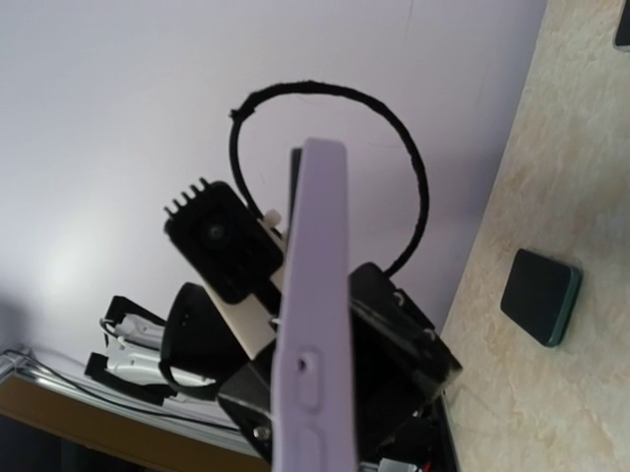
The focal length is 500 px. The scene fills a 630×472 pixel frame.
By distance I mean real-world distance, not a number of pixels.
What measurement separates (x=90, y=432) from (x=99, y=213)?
123.0cm

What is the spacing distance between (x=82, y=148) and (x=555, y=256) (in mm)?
725

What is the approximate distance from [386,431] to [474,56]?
2.040 feet

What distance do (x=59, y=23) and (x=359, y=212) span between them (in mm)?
576

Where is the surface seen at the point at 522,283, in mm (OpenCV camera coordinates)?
(214, 48, 482)

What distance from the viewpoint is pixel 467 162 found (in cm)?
73.0

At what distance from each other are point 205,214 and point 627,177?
322 millimetres

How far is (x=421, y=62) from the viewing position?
696 mm

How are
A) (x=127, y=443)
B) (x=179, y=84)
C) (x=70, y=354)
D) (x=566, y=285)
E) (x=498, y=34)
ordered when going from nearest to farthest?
(x=566, y=285), (x=498, y=34), (x=179, y=84), (x=70, y=354), (x=127, y=443)

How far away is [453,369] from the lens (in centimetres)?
15.2

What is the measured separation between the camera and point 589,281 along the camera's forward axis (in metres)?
0.371

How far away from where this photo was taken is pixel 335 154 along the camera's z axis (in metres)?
0.128

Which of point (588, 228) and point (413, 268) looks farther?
point (413, 268)

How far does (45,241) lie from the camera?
86.4 cm

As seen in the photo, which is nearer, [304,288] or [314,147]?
[304,288]

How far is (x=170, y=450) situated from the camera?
170.1 centimetres

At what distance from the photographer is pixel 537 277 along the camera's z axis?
1.471 feet

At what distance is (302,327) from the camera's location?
3.23 inches

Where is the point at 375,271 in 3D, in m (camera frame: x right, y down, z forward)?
(0.027, 0.015, 0.210)

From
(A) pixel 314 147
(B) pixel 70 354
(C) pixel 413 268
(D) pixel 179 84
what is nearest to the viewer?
(A) pixel 314 147

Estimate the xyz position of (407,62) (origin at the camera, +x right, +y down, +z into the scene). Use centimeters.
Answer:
(14.0, -25.2, 69.9)

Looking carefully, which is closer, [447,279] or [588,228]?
[588,228]

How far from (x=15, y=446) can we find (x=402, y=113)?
12.482 feet
